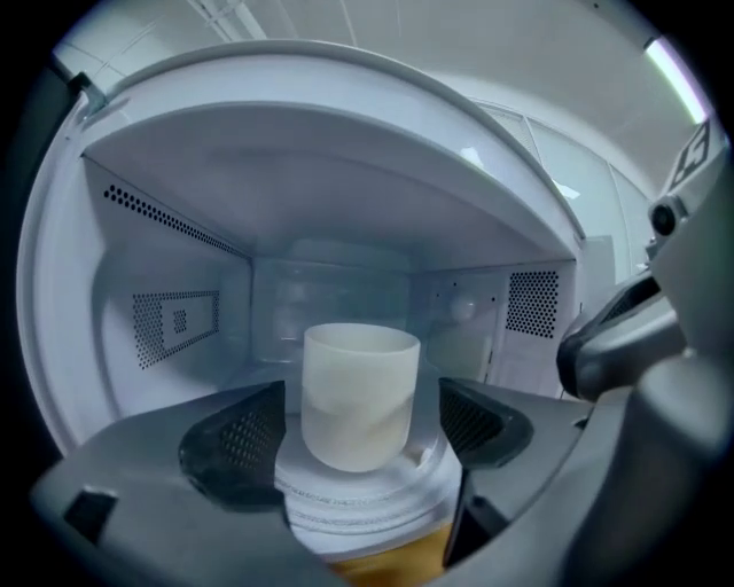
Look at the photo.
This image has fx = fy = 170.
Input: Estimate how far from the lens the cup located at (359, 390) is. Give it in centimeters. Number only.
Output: 8.7
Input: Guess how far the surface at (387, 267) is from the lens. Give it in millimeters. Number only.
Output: 303
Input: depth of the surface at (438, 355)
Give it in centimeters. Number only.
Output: 24.4
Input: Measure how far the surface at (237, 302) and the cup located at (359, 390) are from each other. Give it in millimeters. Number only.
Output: 243
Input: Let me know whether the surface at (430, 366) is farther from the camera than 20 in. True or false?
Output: False.
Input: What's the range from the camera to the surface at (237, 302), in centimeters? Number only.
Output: 22.9
